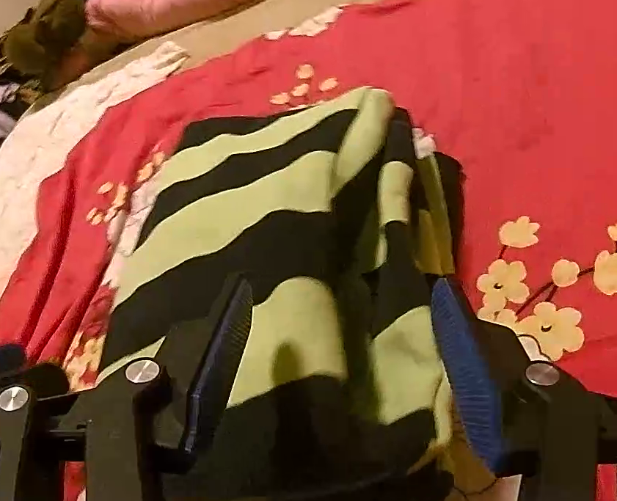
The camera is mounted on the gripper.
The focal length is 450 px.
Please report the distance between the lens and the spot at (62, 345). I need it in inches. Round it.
13 inches
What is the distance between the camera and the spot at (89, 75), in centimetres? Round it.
97 centimetres
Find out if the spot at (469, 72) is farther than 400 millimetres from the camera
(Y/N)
N
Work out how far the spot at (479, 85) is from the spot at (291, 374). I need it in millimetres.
267 millimetres
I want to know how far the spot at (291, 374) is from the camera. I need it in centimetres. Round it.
15 centimetres
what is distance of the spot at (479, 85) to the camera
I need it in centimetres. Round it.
31 centimetres
